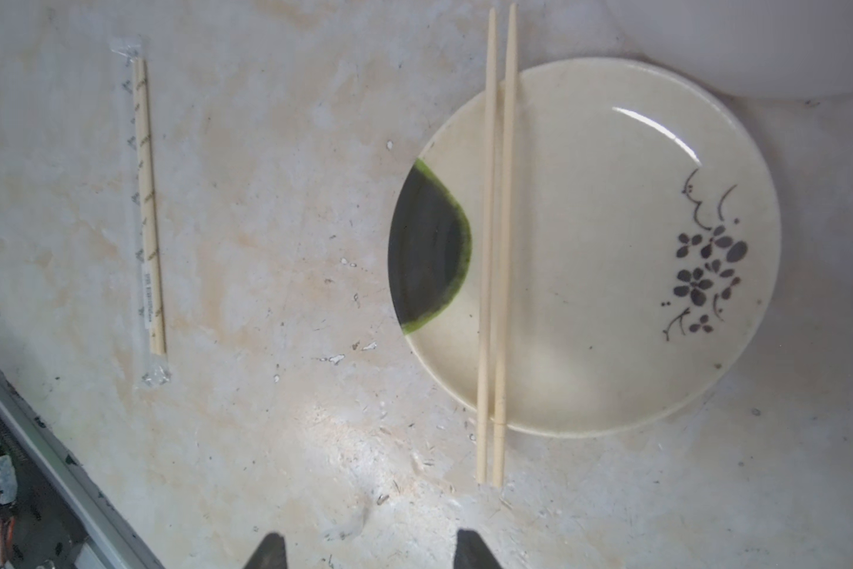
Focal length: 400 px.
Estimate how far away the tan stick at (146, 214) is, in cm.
26.3
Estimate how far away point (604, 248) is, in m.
0.175
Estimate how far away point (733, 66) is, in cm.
15.3
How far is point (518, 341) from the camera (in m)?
0.186
